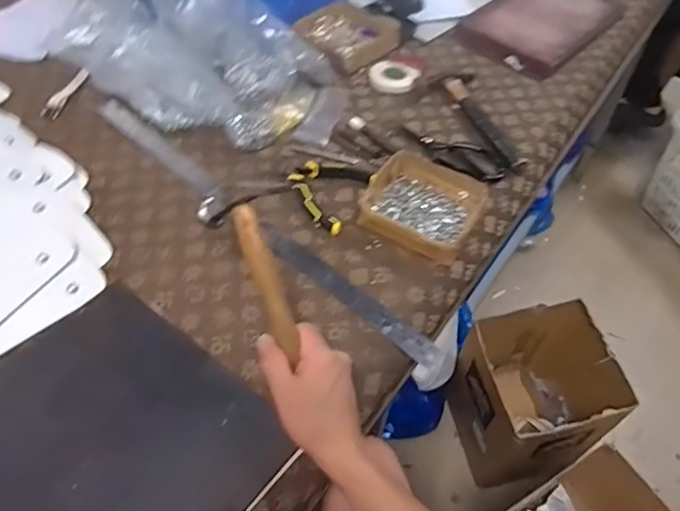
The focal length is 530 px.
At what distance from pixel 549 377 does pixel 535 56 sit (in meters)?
0.677

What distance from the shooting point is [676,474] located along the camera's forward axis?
3.886 ft

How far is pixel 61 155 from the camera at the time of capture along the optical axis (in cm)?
73.6

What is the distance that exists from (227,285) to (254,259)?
5.73 inches

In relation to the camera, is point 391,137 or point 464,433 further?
point 464,433

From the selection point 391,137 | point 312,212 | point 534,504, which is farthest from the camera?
point 534,504

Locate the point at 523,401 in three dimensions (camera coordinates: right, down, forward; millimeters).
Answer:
(424, 336, 1208)

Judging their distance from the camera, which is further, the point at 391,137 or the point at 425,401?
the point at 425,401

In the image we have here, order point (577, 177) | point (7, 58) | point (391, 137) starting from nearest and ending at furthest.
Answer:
point (391, 137), point (7, 58), point (577, 177)

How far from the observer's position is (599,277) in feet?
5.210

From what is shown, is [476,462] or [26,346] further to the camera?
[476,462]

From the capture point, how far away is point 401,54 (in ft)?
3.003

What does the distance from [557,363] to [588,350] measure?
0.080 m

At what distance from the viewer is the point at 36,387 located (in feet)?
1.790

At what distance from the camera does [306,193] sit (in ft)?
2.318

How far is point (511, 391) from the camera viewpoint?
1220 millimetres

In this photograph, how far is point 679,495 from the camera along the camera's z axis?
115.9 centimetres

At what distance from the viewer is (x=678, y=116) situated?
4.816ft

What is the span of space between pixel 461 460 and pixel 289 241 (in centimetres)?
80.6

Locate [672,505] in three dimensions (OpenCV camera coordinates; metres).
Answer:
(0.753, 0.565, 1.165)

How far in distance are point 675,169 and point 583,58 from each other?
0.771 metres

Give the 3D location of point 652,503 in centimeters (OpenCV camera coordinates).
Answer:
(53.7, 42.5, 88.6)

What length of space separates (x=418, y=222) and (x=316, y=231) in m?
0.132
